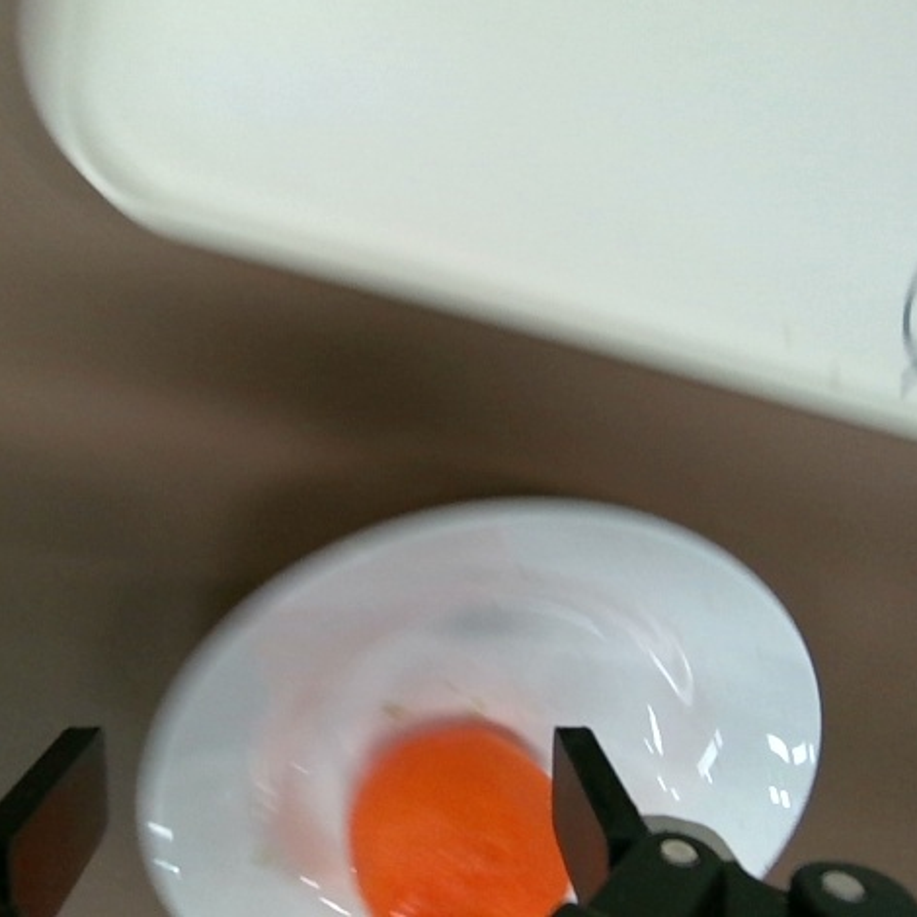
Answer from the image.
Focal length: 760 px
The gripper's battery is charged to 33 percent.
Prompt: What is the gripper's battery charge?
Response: 33 percent

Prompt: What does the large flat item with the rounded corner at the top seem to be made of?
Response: It seems to be made of plastic.

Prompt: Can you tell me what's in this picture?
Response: A black gripper is reaching over a shiny white dish holding a round orange object, with a large pale tray-like item nearby on a brown surface.

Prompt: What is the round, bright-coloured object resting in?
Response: It is resting in a white dish.

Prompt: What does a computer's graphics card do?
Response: It processes the images that get shown on the screen.

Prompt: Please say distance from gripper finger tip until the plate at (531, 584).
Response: 108 mm

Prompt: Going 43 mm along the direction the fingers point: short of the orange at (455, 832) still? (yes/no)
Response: yes

